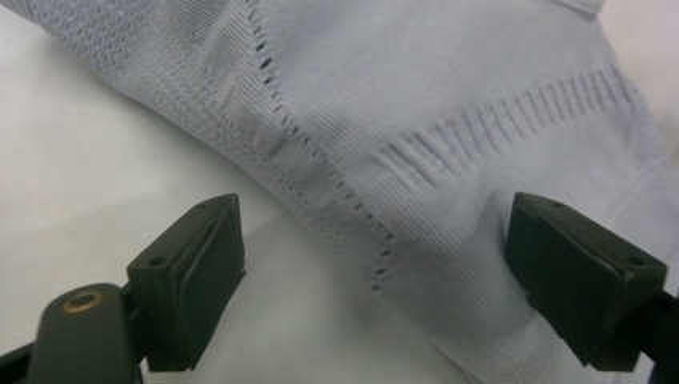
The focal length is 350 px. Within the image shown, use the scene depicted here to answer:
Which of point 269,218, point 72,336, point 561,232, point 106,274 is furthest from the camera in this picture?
point 269,218

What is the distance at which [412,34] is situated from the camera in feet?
0.299

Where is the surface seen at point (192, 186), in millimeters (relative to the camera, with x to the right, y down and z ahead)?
(-52, -2, 122)

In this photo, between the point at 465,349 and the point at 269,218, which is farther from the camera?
the point at 269,218

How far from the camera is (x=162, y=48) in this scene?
91 millimetres

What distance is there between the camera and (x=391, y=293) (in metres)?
0.090

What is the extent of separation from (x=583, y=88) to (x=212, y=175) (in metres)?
0.143

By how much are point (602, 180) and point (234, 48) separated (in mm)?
143

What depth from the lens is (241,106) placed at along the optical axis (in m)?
0.080

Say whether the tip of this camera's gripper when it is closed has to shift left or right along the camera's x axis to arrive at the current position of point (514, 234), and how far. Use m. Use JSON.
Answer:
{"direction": "right", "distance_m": 0.035}

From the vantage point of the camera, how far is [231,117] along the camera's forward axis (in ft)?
0.276

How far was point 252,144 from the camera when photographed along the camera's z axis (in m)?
0.085

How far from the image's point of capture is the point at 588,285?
6.8 centimetres

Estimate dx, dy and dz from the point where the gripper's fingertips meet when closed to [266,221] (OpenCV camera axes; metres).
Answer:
(-0.036, 0.003, 0.012)

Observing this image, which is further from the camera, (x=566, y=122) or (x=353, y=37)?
(x=566, y=122)

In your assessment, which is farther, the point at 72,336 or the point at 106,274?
the point at 106,274

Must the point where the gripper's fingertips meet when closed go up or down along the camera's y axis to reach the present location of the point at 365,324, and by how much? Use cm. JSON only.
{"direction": "down", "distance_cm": 3.9}

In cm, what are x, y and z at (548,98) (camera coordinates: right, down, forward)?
(7.1, -3.2, 11.8)

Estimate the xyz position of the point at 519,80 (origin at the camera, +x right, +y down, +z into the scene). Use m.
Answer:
(0.057, -0.035, 0.110)

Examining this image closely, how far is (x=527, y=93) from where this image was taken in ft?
0.365

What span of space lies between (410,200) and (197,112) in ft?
0.194

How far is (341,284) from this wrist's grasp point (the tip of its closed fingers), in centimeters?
3.0

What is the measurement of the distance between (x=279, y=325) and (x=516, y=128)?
0.097 meters

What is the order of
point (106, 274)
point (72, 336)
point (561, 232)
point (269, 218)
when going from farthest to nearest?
point (269, 218) → point (106, 274) → point (561, 232) → point (72, 336)

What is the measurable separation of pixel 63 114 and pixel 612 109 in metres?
0.209

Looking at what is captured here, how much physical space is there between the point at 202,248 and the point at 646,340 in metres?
0.085

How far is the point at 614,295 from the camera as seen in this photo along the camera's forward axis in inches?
2.45
